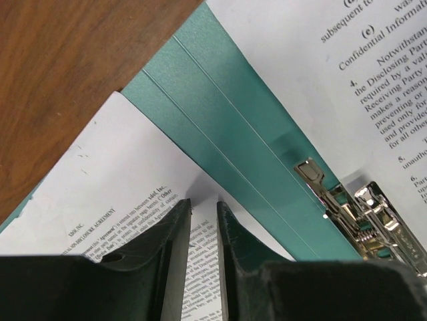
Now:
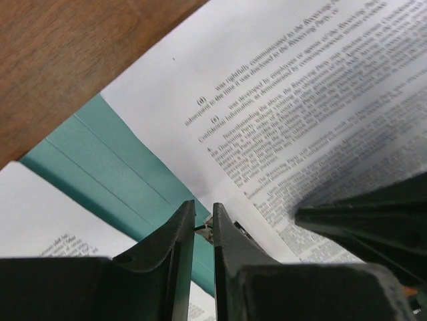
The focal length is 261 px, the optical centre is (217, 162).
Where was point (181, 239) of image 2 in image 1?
on the gripper
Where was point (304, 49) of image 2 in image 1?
out of view
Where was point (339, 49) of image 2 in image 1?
out of view
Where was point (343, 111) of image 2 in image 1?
out of view
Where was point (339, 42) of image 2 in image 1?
out of view
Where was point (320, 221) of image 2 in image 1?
out of view
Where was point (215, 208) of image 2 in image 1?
on the gripper
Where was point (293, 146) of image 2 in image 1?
out of view
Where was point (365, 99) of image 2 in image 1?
out of view
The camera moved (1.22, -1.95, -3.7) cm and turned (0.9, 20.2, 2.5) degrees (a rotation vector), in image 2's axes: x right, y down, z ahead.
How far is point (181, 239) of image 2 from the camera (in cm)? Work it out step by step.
In image 1: it moves with the camera, so can't triangulate
Depth ≈ 9.0 cm
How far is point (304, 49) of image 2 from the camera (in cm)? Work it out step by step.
In image 1: out of view, so can't triangulate
Depth ≈ 13.7 cm
